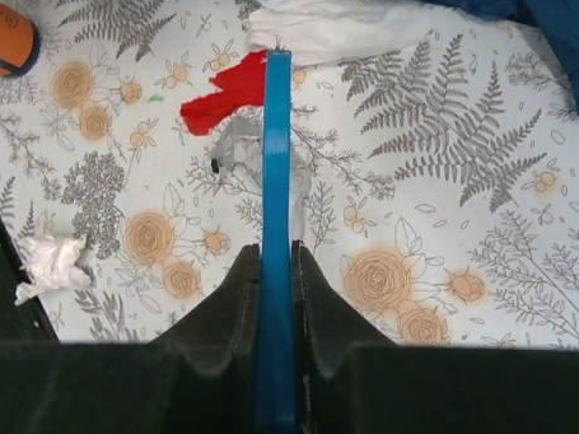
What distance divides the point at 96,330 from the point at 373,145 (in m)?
0.25

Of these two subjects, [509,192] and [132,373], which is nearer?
[132,373]

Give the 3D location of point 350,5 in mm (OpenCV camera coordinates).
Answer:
(43, -148, 343)

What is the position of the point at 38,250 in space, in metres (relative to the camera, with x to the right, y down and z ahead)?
(-0.185, 0.024, 0.367)

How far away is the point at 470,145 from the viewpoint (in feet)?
1.06

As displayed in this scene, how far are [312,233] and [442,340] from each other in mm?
108

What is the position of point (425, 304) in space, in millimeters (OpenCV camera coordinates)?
(88, 56, 325)

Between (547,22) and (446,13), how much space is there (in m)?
0.07

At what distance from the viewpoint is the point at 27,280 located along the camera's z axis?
0.41 m

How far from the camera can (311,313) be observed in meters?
0.09

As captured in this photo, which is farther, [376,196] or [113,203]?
[113,203]

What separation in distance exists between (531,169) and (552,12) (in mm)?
95

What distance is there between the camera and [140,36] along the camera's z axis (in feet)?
1.28

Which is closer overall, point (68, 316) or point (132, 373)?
point (132, 373)

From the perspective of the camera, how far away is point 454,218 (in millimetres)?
323

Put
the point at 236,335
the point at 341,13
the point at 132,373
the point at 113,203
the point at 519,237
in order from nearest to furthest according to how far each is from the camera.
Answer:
the point at 132,373 → the point at 236,335 → the point at 519,237 → the point at 341,13 → the point at 113,203

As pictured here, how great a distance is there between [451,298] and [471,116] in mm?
118

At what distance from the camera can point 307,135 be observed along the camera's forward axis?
1.153 ft

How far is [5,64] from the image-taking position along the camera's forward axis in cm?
39.4

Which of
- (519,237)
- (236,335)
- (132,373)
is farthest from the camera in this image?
(519,237)

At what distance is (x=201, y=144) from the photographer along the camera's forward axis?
14.63 inches

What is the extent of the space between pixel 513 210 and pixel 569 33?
0.11 metres

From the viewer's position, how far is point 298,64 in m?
0.35
